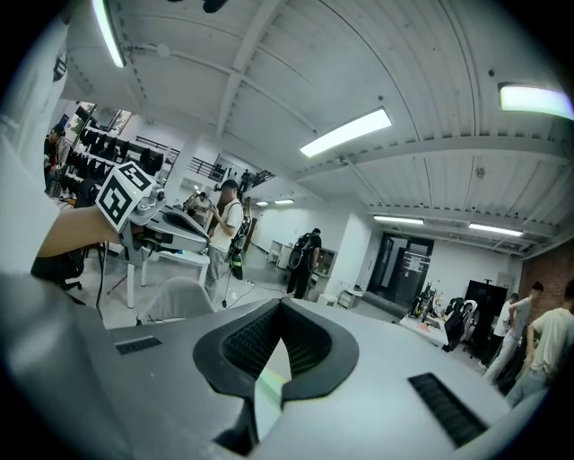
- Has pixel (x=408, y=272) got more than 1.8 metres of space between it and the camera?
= yes
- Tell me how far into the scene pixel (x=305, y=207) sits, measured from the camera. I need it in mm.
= 4553
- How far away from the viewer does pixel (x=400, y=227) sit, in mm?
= 3243
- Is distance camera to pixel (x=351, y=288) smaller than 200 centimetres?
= no
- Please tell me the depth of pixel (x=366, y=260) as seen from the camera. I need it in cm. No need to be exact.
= 411
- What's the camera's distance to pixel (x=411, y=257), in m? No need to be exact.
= 3.41
